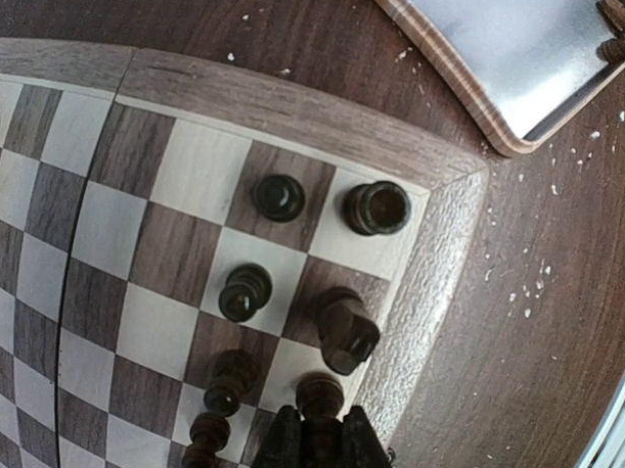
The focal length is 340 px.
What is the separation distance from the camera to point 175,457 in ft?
0.382

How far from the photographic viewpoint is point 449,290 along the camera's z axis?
0.116m

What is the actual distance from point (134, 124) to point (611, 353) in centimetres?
26.8

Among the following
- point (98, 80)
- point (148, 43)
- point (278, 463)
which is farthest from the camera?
point (148, 43)

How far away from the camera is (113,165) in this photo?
0.111 metres

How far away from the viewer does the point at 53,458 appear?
11.6cm

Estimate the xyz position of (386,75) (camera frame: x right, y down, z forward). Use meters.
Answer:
(0.031, -0.069, 0.136)

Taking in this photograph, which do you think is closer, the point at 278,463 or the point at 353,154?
the point at 278,463

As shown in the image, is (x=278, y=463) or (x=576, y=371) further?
(x=576, y=371)

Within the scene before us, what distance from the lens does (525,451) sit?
14.5 centimetres

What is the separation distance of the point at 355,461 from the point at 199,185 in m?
0.095

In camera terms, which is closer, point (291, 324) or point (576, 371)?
point (291, 324)

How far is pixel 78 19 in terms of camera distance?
0.436ft

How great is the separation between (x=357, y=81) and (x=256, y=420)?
0.143 m

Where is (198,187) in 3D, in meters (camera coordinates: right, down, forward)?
(-0.038, -0.016, 0.112)

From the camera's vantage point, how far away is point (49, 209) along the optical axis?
0.111m

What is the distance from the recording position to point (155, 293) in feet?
0.372

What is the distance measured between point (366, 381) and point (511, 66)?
0.156 metres

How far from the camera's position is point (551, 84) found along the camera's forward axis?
134 mm

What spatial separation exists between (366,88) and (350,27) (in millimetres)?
31

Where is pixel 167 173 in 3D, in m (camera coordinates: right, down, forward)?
(-0.050, -0.021, 0.112)

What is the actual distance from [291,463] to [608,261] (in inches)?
7.35

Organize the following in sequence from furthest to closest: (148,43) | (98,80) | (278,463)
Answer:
(148,43) > (98,80) > (278,463)
